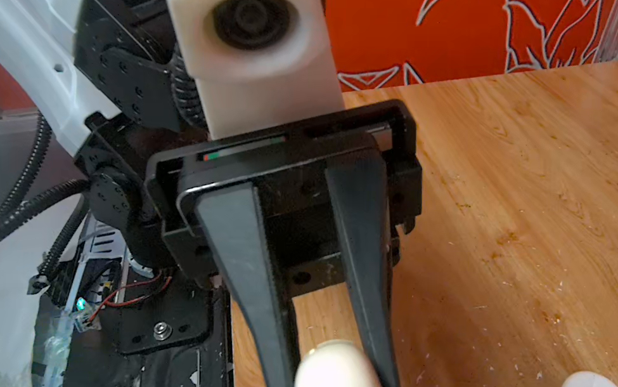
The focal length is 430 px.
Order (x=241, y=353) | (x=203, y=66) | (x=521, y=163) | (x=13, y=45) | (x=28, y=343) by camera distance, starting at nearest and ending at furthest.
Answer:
(x=203, y=66), (x=13, y=45), (x=241, y=353), (x=28, y=343), (x=521, y=163)

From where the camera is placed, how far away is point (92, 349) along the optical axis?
0.369m

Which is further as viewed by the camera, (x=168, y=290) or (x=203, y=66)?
(x=168, y=290)

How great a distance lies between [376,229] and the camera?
0.133 m

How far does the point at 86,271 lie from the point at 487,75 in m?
0.680

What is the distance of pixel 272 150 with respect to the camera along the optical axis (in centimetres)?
15.5

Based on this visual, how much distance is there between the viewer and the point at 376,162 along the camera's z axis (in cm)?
14.3

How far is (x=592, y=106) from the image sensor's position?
601 millimetres

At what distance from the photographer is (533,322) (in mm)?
351

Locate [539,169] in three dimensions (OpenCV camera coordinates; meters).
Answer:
(0.291, -0.029, 0.500)

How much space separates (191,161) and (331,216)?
0.055m

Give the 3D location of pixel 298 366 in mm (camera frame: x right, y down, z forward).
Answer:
(-2, 46, 124)

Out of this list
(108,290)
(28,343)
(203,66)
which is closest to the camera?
(203,66)

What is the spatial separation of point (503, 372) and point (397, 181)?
9.50 inches

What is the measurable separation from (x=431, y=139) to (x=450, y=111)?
0.078m

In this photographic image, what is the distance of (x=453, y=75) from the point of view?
737 millimetres

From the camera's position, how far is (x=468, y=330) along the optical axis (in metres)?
0.351

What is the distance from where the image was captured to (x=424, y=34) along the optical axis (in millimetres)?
683

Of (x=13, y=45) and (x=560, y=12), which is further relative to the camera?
(x=560, y=12)

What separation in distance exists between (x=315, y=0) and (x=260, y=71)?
0.024 metres

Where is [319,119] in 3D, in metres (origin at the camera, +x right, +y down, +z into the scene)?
(0.005, -0.026, 0.163)

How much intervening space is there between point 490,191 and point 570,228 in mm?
94

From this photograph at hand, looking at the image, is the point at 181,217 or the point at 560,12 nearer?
the point at 181,217
